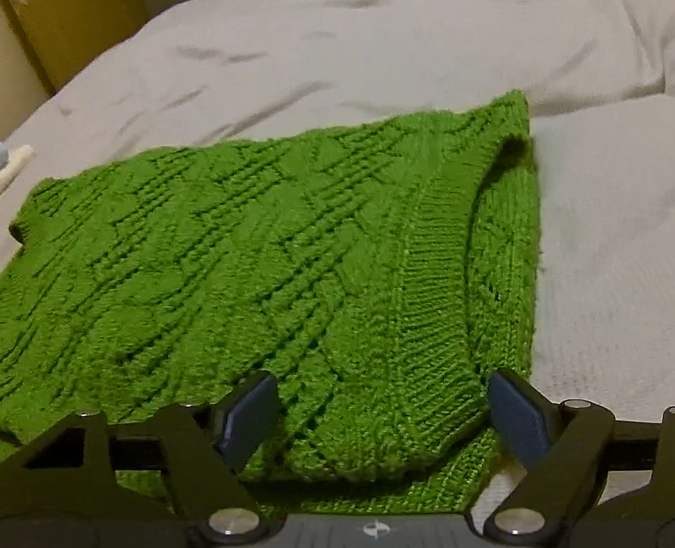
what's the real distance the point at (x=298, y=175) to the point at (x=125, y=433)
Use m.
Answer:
It's about 0.199m.
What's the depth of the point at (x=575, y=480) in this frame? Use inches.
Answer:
Close to 2.5in.
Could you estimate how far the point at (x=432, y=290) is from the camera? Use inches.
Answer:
I'd say 6.8in.
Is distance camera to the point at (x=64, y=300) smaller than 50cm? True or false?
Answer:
True
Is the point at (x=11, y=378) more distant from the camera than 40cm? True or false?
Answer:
False
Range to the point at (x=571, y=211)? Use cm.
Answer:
Roughly 20.8cm from the viewpoint.
